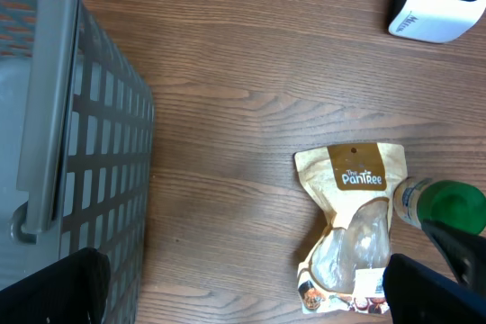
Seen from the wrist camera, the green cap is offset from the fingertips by nine inches to the right.
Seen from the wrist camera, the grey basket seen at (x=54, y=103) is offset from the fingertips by three inches to the left.
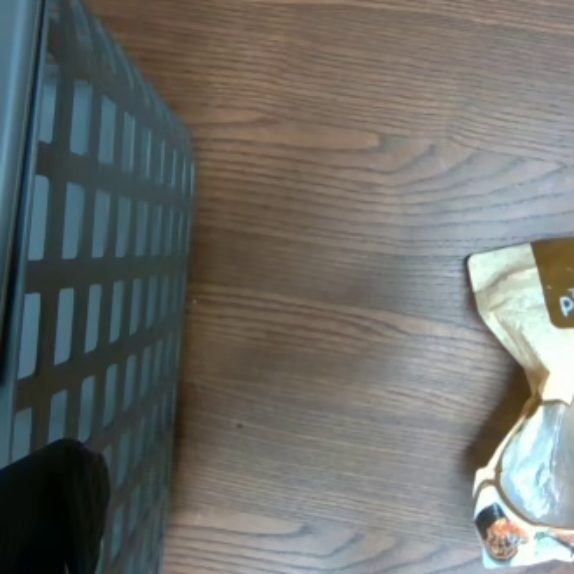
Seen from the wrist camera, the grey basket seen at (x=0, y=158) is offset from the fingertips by four inches to the left.
